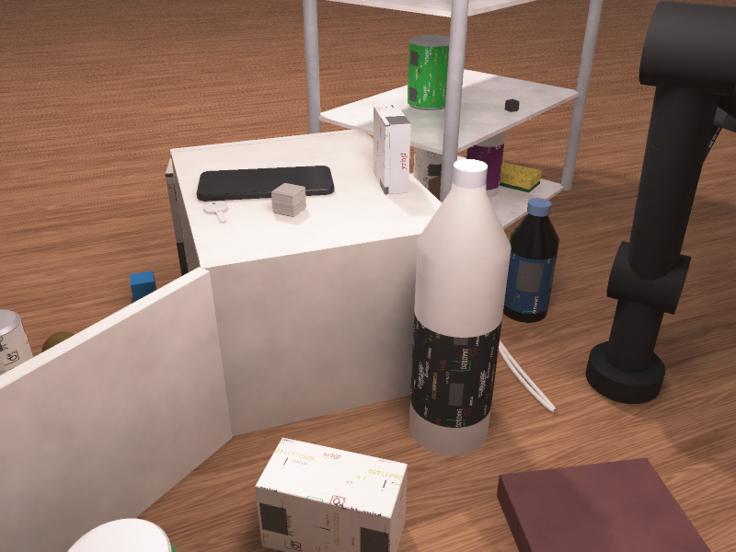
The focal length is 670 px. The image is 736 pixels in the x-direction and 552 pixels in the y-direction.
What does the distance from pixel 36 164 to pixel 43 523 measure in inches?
43.31

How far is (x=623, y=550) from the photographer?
1.887ft

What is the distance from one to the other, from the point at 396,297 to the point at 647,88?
1.610m

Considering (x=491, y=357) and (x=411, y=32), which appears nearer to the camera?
(x=491, y=357)

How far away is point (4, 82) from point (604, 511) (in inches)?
83.00

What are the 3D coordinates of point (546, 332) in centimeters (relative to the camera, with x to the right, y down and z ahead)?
(24.4, 7.7, 90.7)

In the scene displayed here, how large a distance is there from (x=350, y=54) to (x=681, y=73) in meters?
1.972

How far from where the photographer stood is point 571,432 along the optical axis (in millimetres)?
741

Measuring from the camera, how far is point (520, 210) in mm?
1230

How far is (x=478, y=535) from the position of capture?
62.4 centimetres

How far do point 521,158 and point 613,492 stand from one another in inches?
38.37

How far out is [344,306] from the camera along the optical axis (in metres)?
0.700

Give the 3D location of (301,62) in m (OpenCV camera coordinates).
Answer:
(-0.228, -0.730, 2.272)

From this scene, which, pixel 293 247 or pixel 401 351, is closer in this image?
pixel 293 247

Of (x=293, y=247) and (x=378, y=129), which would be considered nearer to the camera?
(x=293, y=247)

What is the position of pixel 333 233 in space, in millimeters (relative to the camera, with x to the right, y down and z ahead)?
(-36, -44, 688)

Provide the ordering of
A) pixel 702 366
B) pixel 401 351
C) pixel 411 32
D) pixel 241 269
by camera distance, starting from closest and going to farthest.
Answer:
pixel 241 269 < pixel 401 351 < pixel 702 366 < pixel 411 32

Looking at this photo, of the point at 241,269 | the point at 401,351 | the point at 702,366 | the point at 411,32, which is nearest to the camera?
the point at 241,269

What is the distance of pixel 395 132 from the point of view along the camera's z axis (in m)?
0.737

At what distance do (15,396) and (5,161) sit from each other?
3.795 ft

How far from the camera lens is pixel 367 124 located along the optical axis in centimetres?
106.2

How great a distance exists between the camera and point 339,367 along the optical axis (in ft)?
2.421

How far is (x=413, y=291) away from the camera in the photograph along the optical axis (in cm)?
72.0
